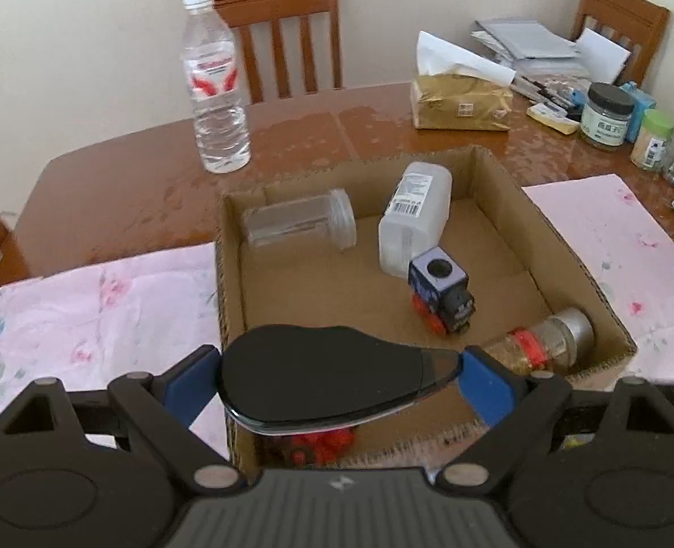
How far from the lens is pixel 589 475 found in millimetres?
54

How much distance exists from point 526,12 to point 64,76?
5.022ft

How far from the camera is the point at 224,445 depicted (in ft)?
0.905

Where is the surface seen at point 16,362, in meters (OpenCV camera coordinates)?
(-0.310, 0.091, 0.319)

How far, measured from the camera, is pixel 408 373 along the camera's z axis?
5.33 inches

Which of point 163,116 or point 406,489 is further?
point 163,116

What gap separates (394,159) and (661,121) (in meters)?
0.387

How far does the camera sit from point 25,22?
31.93 inches

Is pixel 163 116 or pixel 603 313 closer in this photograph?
pixel 603 313

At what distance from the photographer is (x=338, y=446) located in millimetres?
243

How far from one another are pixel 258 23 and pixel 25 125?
82.6cm

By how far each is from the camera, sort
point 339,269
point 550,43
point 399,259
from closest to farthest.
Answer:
point 399,259 < point 339,269 < point 550,43

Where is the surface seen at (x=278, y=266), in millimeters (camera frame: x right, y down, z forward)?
(-51, -6, 369)

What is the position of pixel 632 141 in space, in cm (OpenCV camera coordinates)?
(42.7, -18.5, 48.1)

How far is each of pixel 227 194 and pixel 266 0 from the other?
90.6cm

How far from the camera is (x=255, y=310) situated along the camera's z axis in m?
0.339

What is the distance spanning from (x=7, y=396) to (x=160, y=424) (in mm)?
359

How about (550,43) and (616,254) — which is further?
(550,43)

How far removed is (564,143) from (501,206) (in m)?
0.242

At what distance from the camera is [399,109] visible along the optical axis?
0.570 m

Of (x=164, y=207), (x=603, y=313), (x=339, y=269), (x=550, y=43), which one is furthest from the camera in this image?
(x=550, y=43)

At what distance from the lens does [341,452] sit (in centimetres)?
24.8

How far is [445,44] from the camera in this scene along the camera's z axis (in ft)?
1.468
